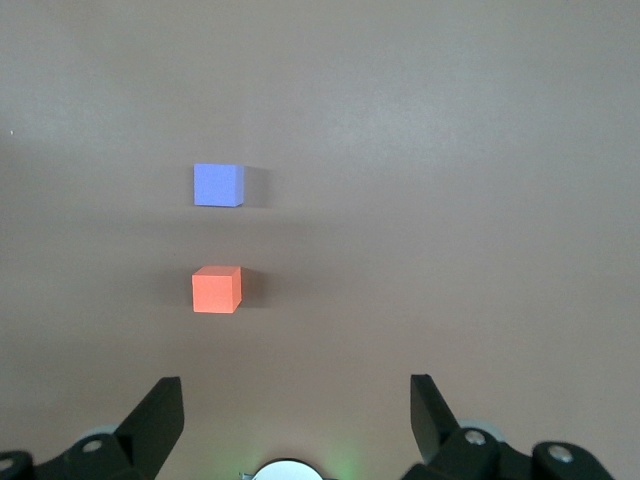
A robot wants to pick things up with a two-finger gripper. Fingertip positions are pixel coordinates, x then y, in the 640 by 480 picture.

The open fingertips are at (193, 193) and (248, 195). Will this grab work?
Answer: Yes

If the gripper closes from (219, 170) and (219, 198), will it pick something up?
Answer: No

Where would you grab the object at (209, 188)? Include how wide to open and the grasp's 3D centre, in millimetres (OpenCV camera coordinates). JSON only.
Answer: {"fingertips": [[213, 158], [229, 209]], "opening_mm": 79, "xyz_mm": [-153, -87, 588]}

